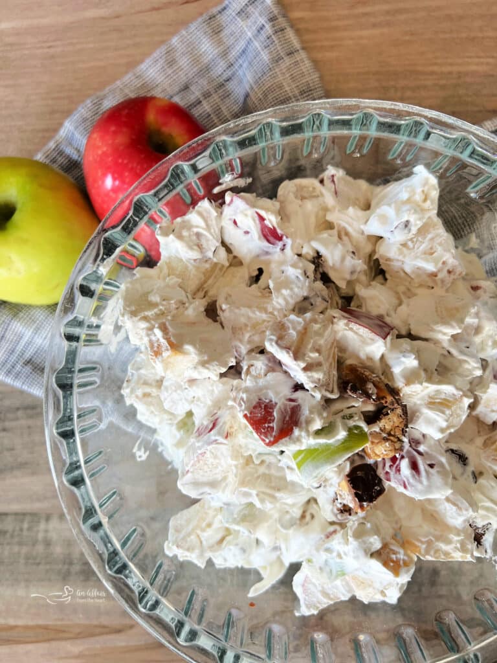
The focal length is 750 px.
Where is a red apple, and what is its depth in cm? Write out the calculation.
Pixel: (133, 151)
Endpoints: (99, 216), (161, 100)
Apparent size = sqrt((161 - 99)^2 + (216 - 100)^2) = 132 px
Physical size ≈ 6.6 cm
Depth = focal length * physical size / apparent size = 750 * 6.6 / 132 = 37.5 cm
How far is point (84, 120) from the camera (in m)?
0.40
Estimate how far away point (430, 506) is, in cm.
32.1
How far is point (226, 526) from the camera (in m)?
0.34
